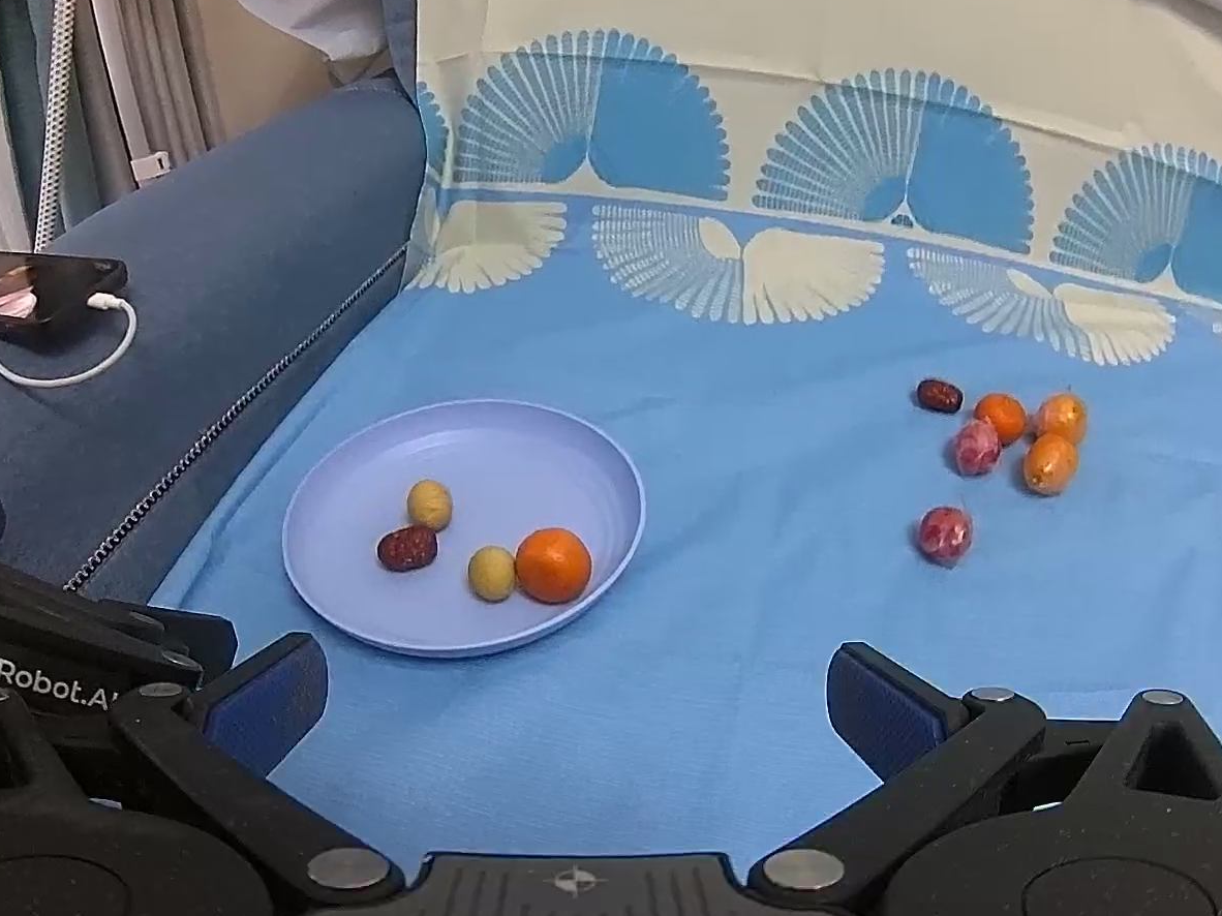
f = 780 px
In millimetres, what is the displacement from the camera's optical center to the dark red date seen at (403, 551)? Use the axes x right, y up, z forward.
(-93, -47, 401)
